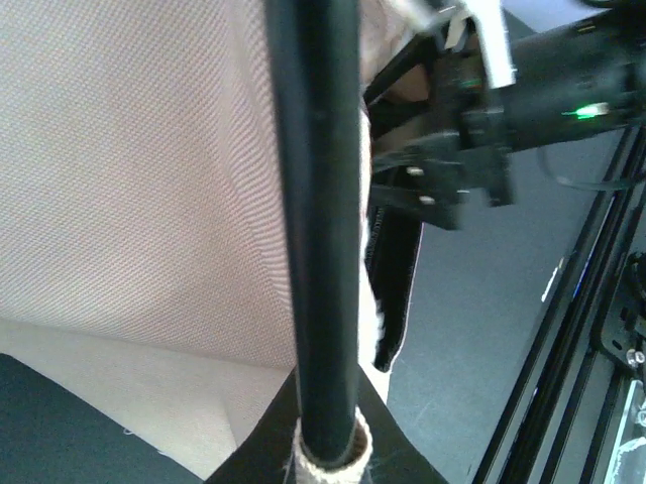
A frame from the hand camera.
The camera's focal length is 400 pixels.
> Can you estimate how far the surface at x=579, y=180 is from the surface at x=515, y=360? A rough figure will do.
9 in.
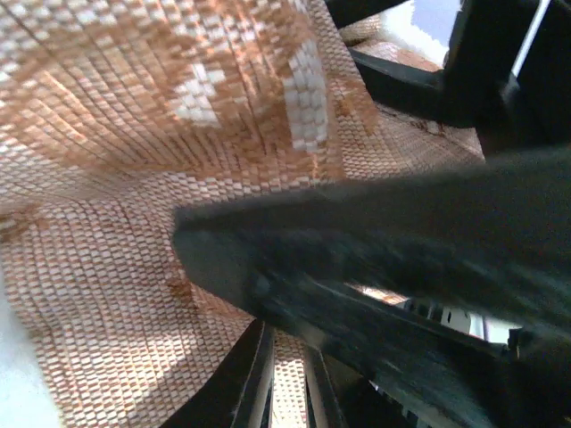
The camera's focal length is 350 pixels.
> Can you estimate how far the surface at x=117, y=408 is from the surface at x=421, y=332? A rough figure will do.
3 in.
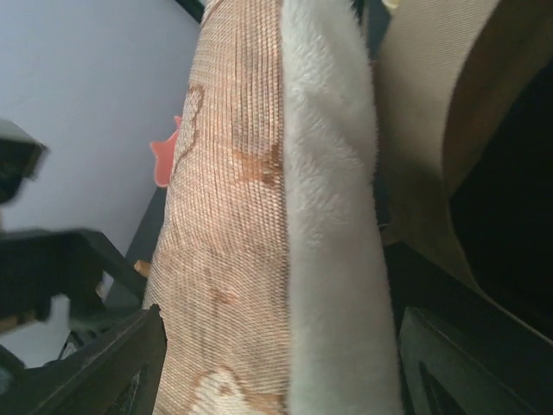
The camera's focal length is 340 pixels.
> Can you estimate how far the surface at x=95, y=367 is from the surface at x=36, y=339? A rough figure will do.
31 in.
